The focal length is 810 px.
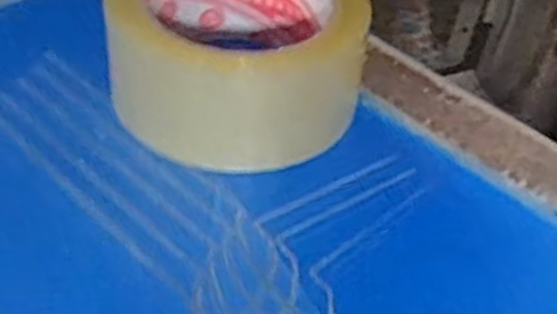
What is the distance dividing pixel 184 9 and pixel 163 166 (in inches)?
3.14

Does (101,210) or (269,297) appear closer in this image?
(269,297)

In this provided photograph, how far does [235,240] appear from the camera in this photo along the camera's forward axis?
0.970ft

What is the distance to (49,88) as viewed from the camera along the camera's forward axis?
13.99 inches

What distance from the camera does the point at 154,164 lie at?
1.062 feet

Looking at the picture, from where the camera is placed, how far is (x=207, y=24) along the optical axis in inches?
14.77

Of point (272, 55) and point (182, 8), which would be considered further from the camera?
point (182, 8)

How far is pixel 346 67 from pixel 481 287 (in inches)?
3.77

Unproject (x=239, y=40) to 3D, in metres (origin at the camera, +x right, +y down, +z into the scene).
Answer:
(-0.019, -0.055, 0.384)

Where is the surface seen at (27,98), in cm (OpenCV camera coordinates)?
(-10.6, -2.5, 34.9)

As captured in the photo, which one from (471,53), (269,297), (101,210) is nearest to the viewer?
(269,297)

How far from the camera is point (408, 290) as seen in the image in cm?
28.7

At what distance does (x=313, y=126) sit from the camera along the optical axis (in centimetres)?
31.8

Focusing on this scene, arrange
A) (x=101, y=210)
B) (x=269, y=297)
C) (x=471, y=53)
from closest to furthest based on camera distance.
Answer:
1. (x=269, y=297)
2. (x=101, y=210)
3. (x=471, y=53)

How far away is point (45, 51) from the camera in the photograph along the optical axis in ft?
1.210

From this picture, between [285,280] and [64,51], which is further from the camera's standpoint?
[64,51]

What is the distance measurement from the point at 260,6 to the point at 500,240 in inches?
6.00

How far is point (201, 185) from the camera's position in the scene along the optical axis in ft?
1.034

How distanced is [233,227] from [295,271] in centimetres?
3.0

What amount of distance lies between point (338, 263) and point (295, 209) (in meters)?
0.029

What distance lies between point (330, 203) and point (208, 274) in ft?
0.186

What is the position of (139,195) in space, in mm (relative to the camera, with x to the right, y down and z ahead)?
(-53, 15, 313)

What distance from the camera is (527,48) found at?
1.181 metres
